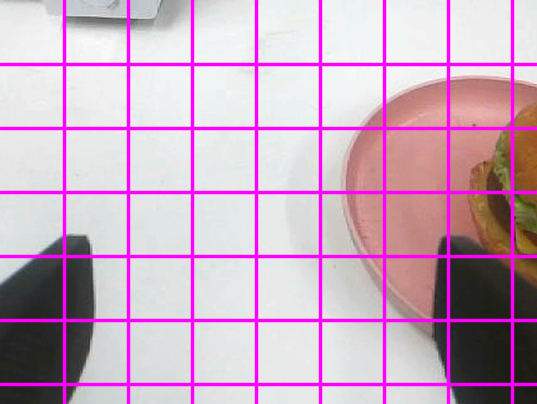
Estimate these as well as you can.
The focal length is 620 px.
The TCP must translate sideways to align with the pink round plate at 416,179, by 11 cm to the right.
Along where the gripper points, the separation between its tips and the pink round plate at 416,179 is 27 cm.
